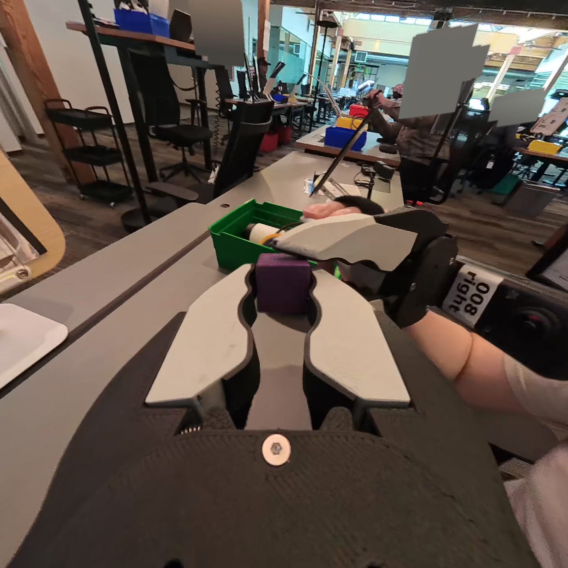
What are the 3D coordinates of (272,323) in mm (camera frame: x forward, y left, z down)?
(461, 21, 76)

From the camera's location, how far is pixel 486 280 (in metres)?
0.16

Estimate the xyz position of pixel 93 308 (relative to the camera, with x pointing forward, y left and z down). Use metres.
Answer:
(0.435, 0.349, 0.046)

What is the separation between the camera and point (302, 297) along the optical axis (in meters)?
0.12

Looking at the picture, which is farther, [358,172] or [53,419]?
[358,172]

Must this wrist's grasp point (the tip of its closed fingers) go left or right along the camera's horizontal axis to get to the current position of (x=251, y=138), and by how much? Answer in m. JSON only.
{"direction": "left", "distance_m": 0.156}

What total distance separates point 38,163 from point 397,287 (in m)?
4.23

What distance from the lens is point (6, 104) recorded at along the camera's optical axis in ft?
10.08

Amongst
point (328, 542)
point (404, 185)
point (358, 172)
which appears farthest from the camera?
point (404, 185)

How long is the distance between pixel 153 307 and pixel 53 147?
2.94m

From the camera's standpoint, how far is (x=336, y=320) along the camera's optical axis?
8.9 cm

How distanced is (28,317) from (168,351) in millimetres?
513

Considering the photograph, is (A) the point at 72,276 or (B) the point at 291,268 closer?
(B) the point at 291,268

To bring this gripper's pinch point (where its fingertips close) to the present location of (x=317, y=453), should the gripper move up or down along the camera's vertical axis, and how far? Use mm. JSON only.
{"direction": "down", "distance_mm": 43}

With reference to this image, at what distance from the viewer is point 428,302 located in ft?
0.61

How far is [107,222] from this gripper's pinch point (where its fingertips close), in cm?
241.6

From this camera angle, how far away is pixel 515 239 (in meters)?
2.67

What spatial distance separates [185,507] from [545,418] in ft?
1.30

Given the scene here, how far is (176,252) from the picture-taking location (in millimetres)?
598

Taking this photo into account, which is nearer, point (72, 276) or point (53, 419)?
point (53, 419)

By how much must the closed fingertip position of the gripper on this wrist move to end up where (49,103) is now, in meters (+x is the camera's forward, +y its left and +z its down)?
(1.797, 1.911, -1.465)

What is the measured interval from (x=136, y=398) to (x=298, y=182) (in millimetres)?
1306

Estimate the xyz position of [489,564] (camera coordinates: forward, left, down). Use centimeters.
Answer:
(3.7, -3.2, 4.3)

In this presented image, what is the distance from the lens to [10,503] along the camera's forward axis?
240mm

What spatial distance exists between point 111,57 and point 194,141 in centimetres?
347.3

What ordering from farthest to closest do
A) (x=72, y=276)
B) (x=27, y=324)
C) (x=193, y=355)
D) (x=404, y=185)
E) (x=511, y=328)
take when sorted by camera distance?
(x=404, y=185), (x=72, y=276), (x=27, y=324), (x=511, y=328), (x=193, y=355)

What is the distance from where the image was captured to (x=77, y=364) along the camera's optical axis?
0.35 metres
